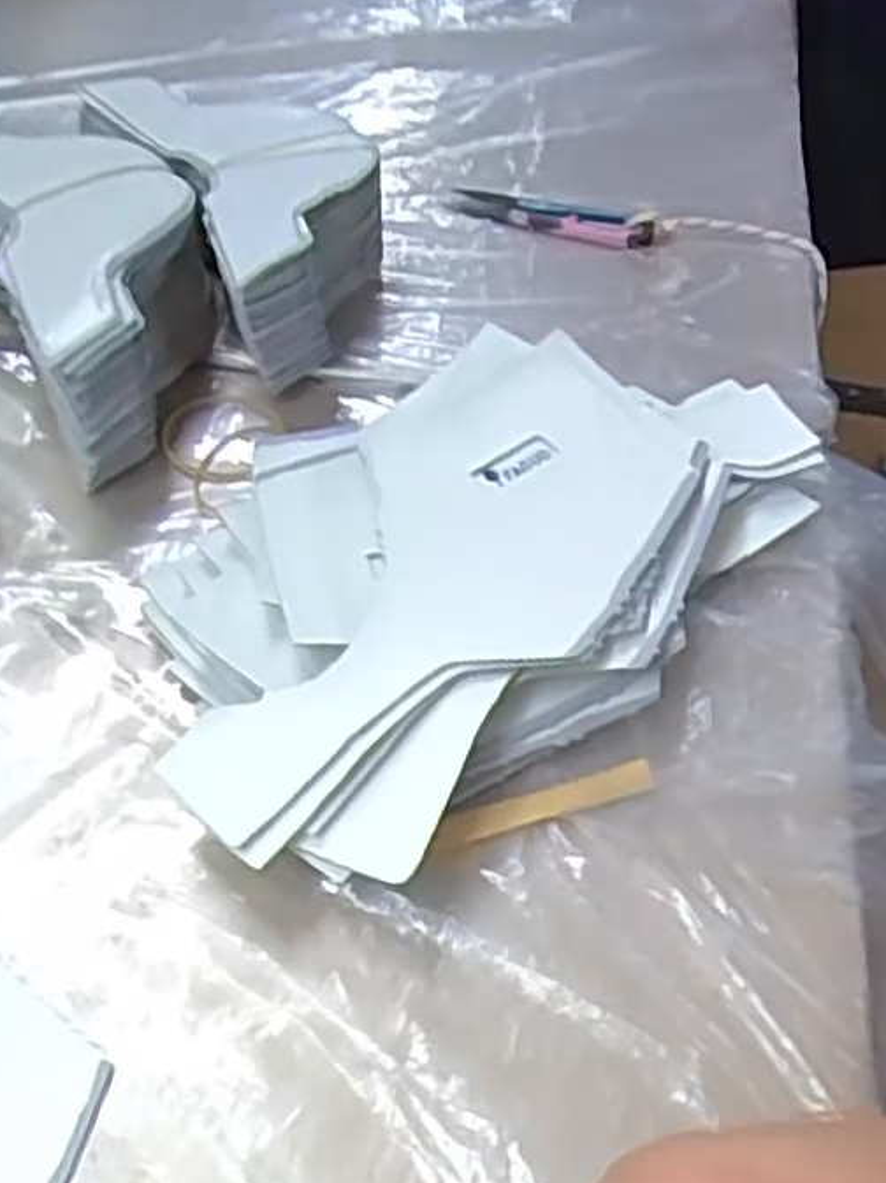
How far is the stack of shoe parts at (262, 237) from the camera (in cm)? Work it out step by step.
Opposite edges: (108, 81), (315, 372)
Actual size ≈ 15.8 cm
Size in the image = √((315 − 108)² + (372 − 81)²) = 357 px
Focal length ≈ 1200 px
Distance from the camera = focal length × actual size ÷ size in the image = 1200 × 15.8 ÷ 357 = 53.1 cm
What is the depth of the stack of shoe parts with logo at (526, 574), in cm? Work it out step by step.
Opposite edges: (188, 809), (771, 385)
Actual size ≈ 24.9 cm
Size in the image = √((771 − 188)² + (809 − 385)²) = 721 px
Distance from the camera = focal length × actual size ÷ size in the image = 1200 × 24.9 ÷ 721 = 41.4 cm
